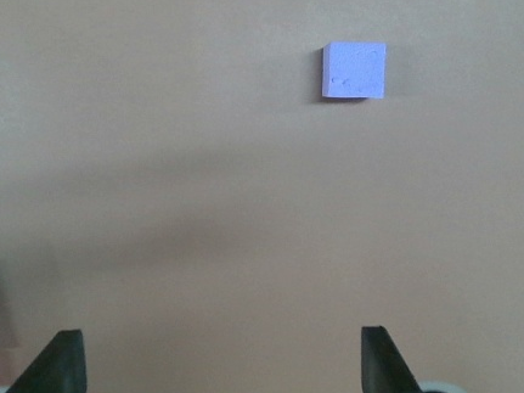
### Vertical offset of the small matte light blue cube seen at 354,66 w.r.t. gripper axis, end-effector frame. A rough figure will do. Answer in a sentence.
In the gripper's frame, the small matte light blue cube seen at 354,66 sits relative to its pointing line, up or down, at 123 mm up.

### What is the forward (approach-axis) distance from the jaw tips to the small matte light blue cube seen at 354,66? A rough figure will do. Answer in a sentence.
The approach depth from the fingertips to the small matte light blue cube seen at 354,66 is about 360 mm.

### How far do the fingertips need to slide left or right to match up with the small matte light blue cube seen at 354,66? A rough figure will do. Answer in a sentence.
The left-right offset of the small matte light blue cube seen at 354,66 with respect to the end effector is 121 mm right.

